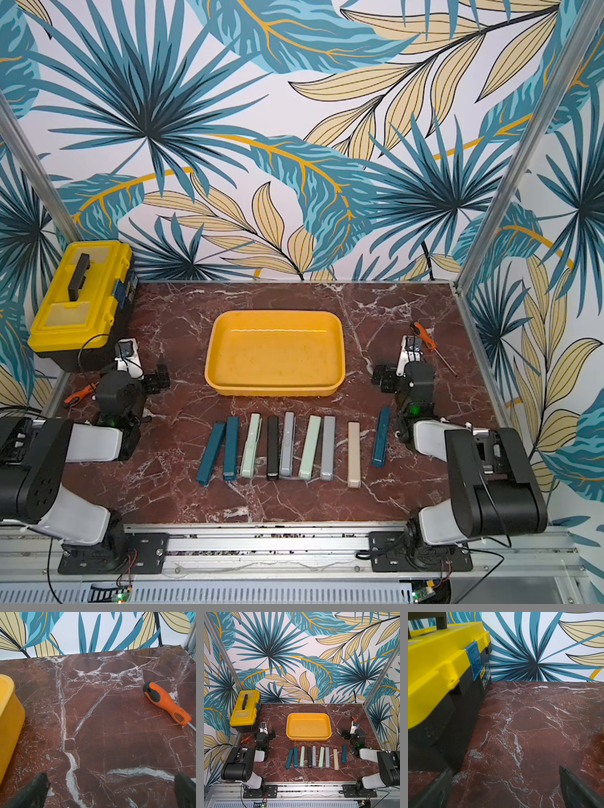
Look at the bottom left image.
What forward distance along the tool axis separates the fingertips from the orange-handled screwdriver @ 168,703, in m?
About 0.146 m.
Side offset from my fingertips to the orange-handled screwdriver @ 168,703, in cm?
10.1 cm to the right.
